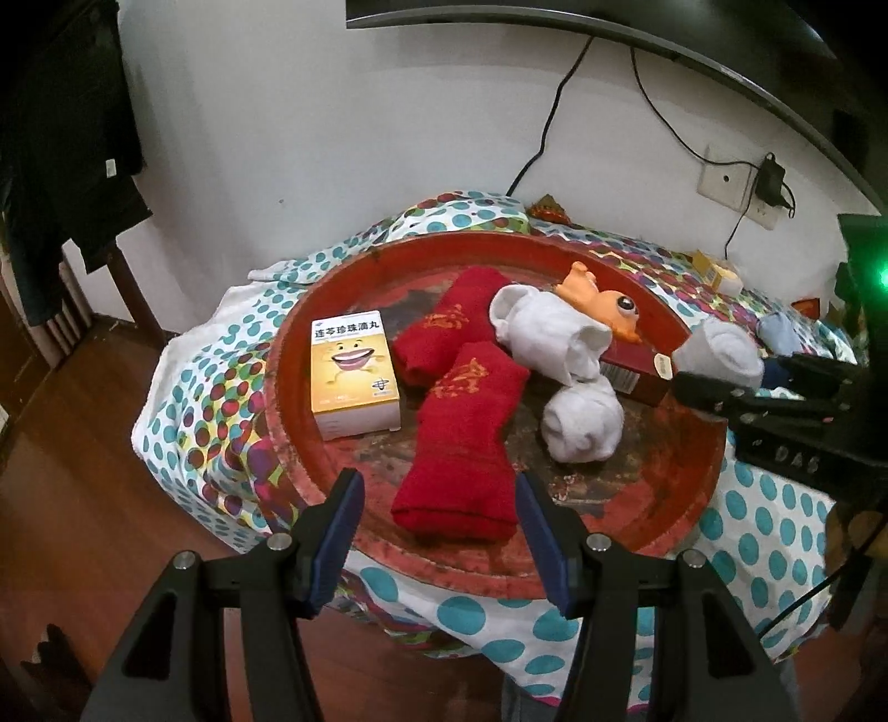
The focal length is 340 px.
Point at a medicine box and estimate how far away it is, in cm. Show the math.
Pixel: (356, 378)
Endpoints: (310, 381), (393, 369)
Size in pixels = sqrt((393 - 310)^2 + (381 - 369)^2) = 84 px
Physical size: about 5.0 cm
Distance from the camera = focal length * physical size / size in pixels = 340 * 5.0 / 84 = 20.2 cm
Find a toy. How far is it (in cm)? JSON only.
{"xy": [601, 302], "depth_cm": 23.6}
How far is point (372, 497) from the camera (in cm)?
17.7
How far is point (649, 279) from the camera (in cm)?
34.7
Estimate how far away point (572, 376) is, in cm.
19.4
